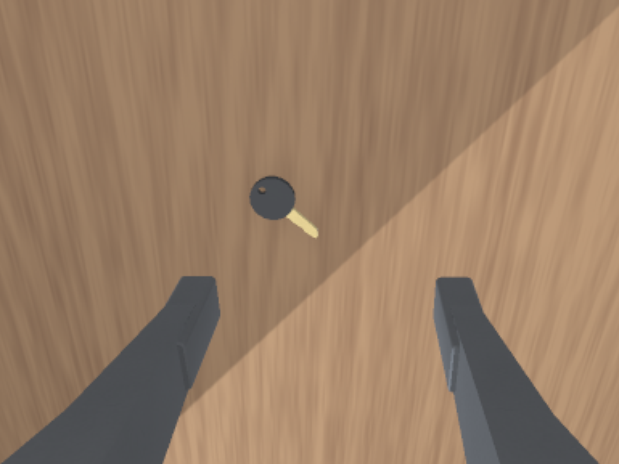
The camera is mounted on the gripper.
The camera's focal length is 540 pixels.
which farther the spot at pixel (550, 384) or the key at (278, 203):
the spot at pixel (550, 384)
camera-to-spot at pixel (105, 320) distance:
0.324 m
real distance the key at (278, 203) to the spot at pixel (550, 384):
0.207 m
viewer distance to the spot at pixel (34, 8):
0.247 m
